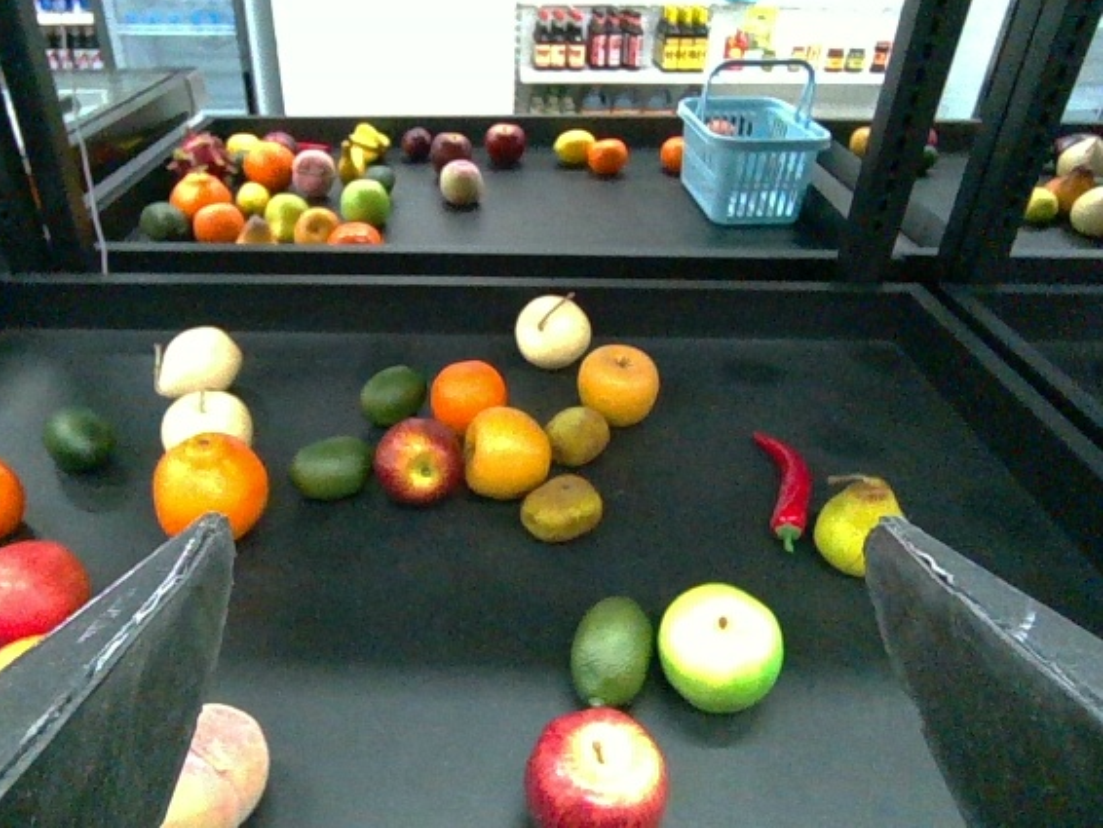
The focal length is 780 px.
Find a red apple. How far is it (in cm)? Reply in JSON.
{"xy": [593, 774], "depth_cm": 43.5}
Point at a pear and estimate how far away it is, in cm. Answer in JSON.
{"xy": [199, 359], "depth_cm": 83.2}
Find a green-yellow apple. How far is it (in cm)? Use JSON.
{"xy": [720, 638], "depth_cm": 52.0}
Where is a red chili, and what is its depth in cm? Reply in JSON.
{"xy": [788, 521], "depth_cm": 67.2}
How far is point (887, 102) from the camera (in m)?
0.902
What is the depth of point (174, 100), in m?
1.642
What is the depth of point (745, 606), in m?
0.536
